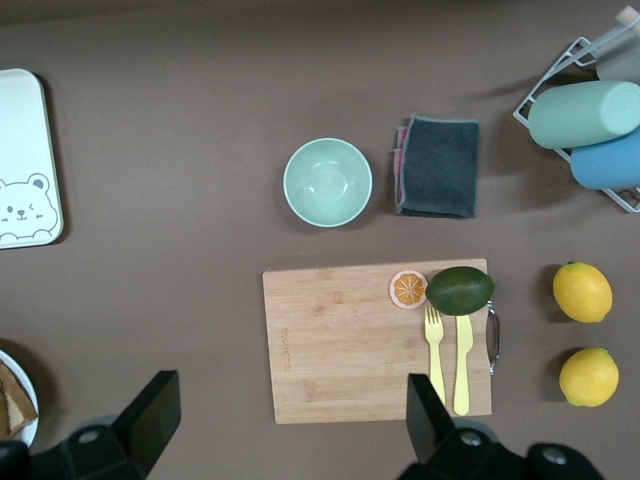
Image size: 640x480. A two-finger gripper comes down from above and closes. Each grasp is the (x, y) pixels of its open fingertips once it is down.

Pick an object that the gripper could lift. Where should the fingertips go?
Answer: [[440, 262], [476, 314]]

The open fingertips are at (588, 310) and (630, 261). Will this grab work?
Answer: No

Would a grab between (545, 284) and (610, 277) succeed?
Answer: Yes

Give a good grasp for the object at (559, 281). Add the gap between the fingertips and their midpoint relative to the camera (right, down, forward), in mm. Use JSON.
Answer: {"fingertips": [[574, 322], [583, 259]], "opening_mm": 90, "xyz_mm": [361, 70, 539]}

